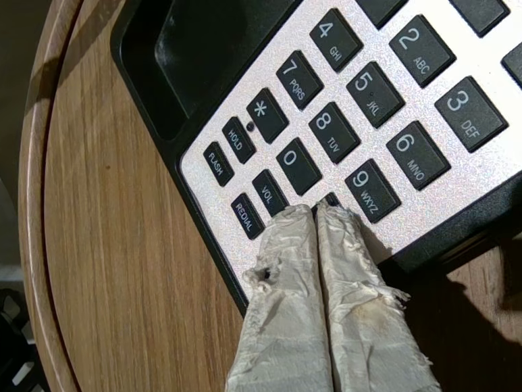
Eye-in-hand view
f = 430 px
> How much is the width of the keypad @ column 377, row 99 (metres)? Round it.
Roughly 0.01 metres.
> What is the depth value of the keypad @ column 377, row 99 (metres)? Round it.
Roughly 0.12 metres.
